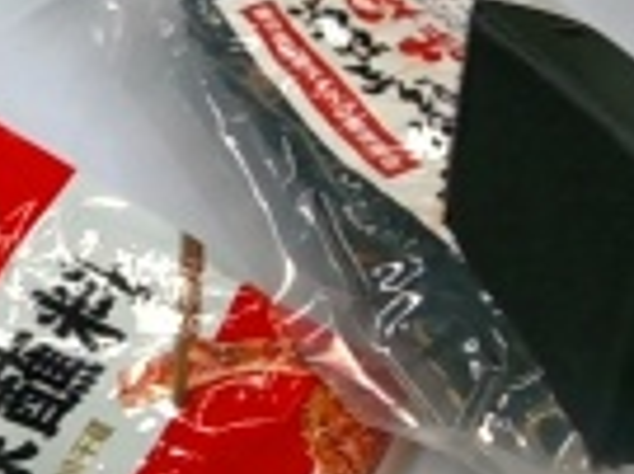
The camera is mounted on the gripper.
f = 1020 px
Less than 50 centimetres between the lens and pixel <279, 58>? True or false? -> True.
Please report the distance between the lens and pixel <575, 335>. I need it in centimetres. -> Roughly 9.3 centimetres.
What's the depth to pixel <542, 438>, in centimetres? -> Roughly 24.8 centimetres.
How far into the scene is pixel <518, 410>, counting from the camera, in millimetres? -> Roughly 250 millimetres.
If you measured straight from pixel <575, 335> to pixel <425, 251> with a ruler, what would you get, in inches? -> Roughly 6.9 inches.
